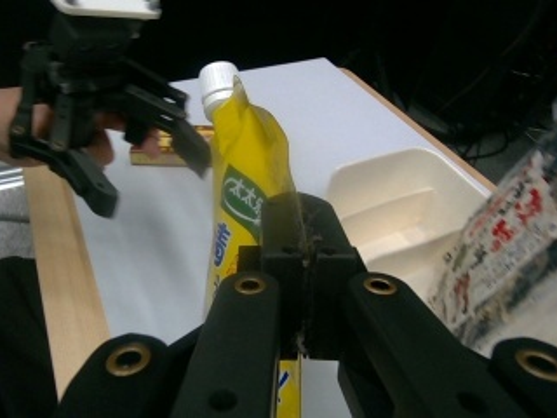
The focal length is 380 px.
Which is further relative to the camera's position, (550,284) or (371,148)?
(371,148)

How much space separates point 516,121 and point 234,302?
6.651 feet

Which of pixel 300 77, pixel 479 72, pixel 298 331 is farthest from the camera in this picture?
pixel 479 72

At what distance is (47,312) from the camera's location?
0.342 meters

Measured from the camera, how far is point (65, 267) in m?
0.376

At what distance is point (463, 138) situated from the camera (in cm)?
172.8

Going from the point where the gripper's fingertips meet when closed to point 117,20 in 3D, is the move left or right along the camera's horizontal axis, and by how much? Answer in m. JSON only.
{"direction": "left", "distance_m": 0.105}

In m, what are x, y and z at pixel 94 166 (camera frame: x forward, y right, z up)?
(0.218, -0.109, 0.025)

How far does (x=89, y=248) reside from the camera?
0.379 metres

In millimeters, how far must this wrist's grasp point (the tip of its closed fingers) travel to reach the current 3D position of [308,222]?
22

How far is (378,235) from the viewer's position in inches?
17.05

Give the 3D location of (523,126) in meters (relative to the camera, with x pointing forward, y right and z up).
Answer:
(1.708, 1.064, 0.362)

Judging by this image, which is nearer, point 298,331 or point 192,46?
point 298,331

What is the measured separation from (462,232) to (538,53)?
1601mm

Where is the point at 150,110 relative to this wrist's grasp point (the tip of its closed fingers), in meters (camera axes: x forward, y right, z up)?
(0.151, -0.093, 0.077)

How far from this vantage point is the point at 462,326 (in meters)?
0.281

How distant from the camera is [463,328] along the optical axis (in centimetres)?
27.9

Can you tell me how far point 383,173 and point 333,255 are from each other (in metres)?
0.357

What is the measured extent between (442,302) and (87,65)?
33.1cm

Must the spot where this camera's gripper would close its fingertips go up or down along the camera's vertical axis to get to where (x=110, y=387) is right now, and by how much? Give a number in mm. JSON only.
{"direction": "down", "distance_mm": 17}

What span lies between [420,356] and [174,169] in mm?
452

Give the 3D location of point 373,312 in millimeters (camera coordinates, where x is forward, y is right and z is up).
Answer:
(64, 16, -17)

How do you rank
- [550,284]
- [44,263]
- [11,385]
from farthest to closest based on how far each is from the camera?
[44,263] → [11,385] → [550,284]

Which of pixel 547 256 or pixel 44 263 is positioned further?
pixel 44 263

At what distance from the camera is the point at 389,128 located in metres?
0.603

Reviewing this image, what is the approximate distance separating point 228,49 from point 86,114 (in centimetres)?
116.9

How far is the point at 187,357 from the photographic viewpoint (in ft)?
0.203
